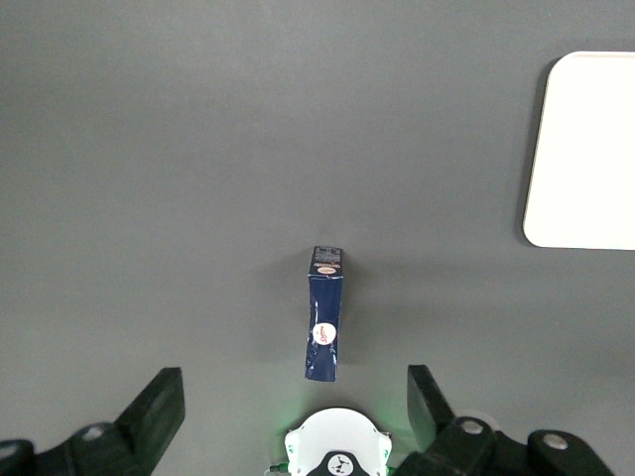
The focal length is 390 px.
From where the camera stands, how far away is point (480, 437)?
0.324ft

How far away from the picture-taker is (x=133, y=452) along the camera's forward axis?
0.101m

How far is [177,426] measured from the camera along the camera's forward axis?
144 millimetres

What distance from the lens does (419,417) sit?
0.130m

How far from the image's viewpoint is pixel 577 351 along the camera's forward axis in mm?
574

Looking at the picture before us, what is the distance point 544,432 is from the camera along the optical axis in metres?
0.099

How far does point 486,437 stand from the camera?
9.9 cm

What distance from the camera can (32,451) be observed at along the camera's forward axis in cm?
10.2
